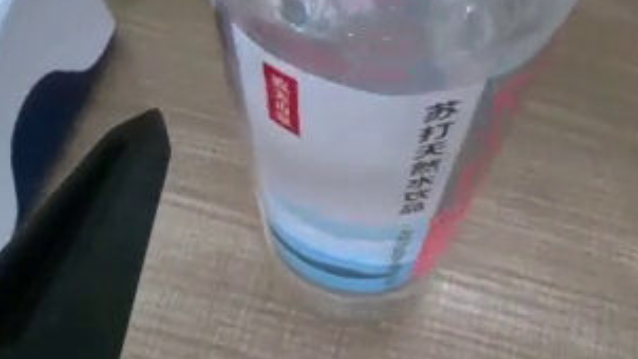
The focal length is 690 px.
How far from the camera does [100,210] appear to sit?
3.93 inches

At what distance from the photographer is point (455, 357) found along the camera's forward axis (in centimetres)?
22.1

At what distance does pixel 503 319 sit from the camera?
0.226m

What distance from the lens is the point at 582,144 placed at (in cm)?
24.8

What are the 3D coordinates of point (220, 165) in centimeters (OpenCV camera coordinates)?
(-3.3, -0.5, 24.7)

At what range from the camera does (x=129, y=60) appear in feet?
0.877

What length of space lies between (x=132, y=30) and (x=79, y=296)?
0.200 meters

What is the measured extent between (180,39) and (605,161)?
0.167 meters

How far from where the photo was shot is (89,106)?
26.0 cm

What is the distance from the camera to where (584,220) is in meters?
0.239

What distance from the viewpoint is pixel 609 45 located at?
26.0 cm

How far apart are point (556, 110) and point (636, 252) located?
2.34 inches

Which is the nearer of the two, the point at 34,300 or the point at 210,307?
the point at 34,300

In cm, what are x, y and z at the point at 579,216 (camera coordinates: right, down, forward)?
(9.4, 1.3, 23.9)

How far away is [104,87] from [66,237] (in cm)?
17.9

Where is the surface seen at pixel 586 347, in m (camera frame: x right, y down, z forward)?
(0.089, 0.056, 0.222)

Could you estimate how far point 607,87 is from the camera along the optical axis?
0.255 metres

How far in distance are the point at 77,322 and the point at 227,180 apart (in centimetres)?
15.6

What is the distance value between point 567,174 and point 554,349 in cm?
6.4

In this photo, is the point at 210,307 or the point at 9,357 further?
the point at 210,307
